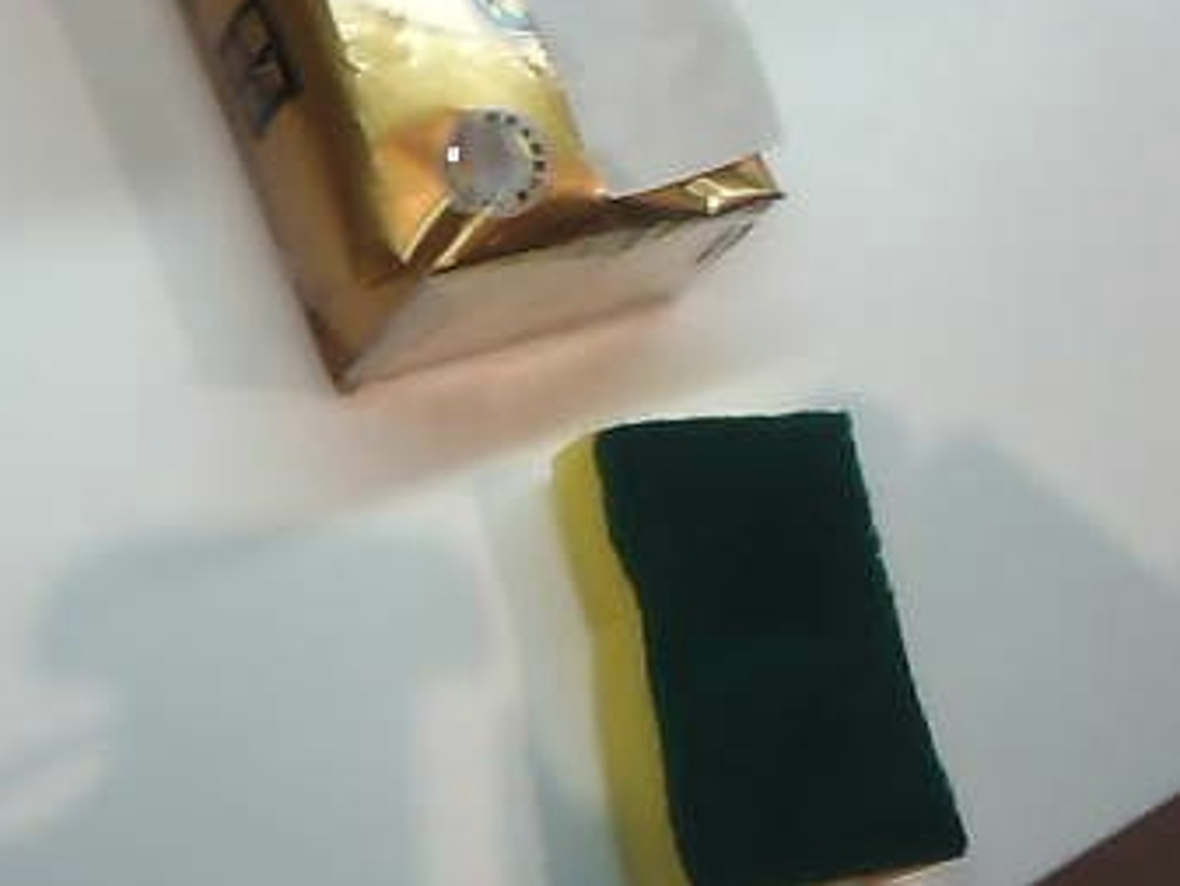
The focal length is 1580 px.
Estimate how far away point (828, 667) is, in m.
0.350
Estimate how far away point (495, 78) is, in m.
0.331
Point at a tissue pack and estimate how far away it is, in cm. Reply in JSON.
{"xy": [446, 222], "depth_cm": 32.1}
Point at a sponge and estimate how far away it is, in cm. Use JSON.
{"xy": [772, 765], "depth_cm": 33.4}
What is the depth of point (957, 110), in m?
0.475
